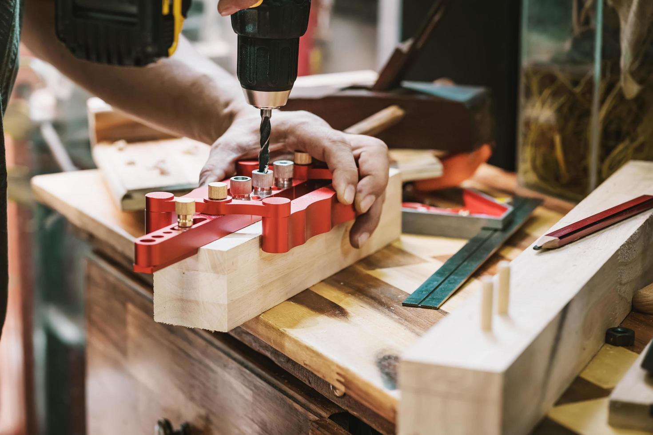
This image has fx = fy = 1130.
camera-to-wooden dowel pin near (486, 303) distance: 71.2cm
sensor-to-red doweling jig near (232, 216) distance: 84.1cm
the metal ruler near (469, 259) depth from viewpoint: 98.1cm
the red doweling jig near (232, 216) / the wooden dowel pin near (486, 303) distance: 22.2cm
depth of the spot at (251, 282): 84.6cm
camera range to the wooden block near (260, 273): 85.5cm
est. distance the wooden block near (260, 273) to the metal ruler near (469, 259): 21.6cm
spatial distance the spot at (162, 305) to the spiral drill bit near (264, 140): 15.4cm
